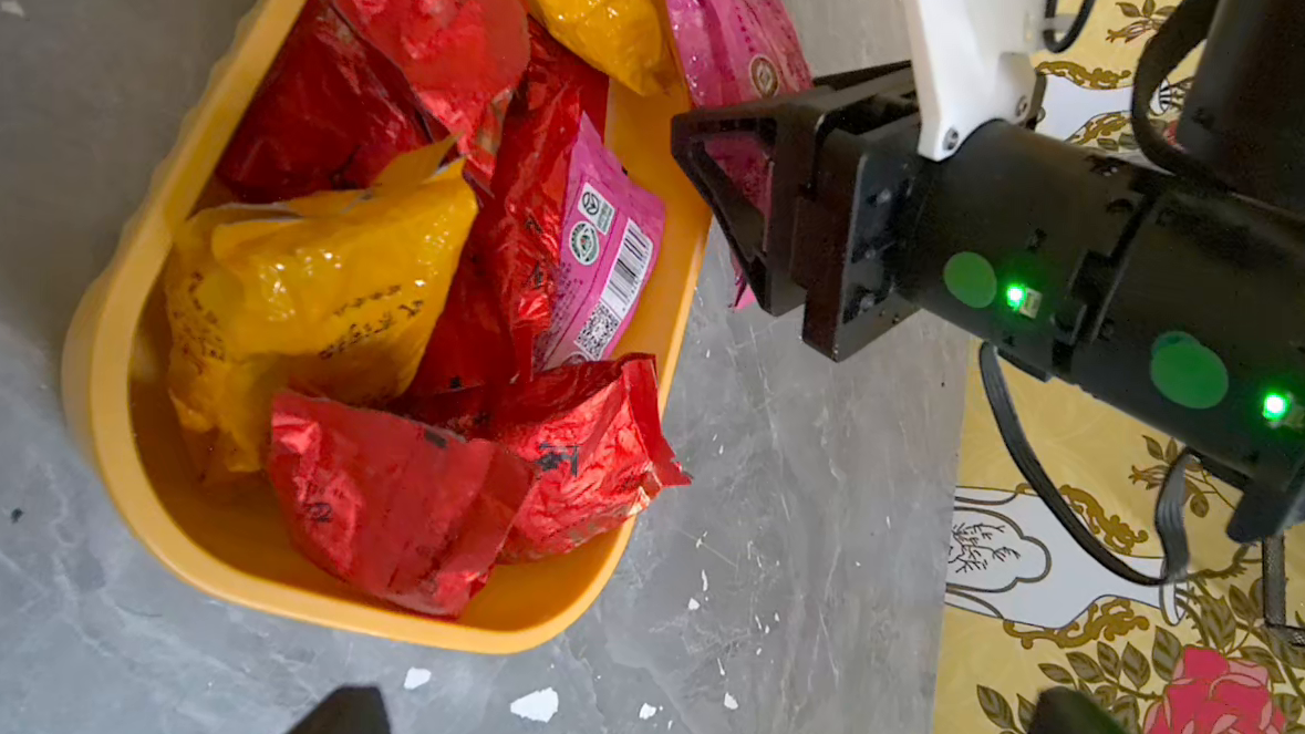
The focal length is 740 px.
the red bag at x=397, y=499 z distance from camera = 16.3 cm
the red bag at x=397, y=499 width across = 5.2 cm
